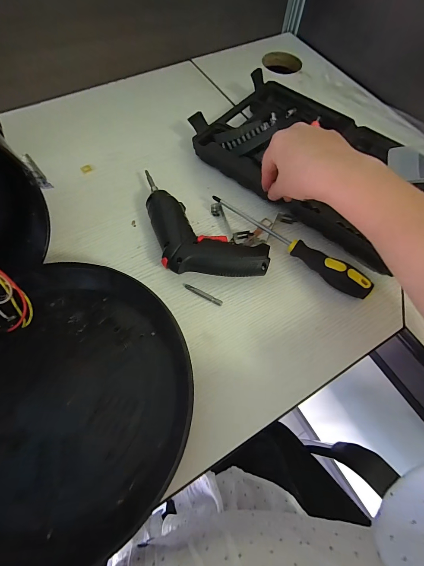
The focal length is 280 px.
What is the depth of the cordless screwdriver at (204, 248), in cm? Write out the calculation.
Edge pixels: (145, 202), (264, 275)
Physical size parallel to the image plane ≈ 17.4 cm
Apparent size = sqrt((264 - 145)^2 + (275 - 202)^2) = 140 px
Depth = focal length * physical size / apparent size = 280 * 17.4 / 140 = 34.8 cm
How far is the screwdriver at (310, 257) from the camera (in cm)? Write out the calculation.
Edge pixels: (212, 197), (372, 289)
Physical size parallel to the image plane ≈ 23.1 cm
Apparent size = sqrt((372 - 212)^2 + (289 - 197)^2) = 185 px
Depth = focal length * physical size / apparent size = 280 * 23.1 / 185 = 35.0 cm
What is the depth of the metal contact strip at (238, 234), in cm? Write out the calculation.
Edge pixels: (210, 205), (250, 239)
Physical size parallel to the image plane ≈ 6.9 cm
Apparent size = sqrt((250 - 210)^2 + (239 - 205)^2) = 52 px
Depth = focal length * physical size / apparent size = 280 * 6.9 / 52 = 37.2 cm
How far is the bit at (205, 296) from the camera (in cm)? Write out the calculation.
Edge pixels: (183, 285), (222, 304)
Physical size parallel to the image plane ≈ 5.1 cm
Apparent size = sqrt((222 - 183)^2 + (304 - 285)^2) = 43 px
Depth = focal length * physical size / apparent size = 280 * 5.1 / 43 = 33.2 cm
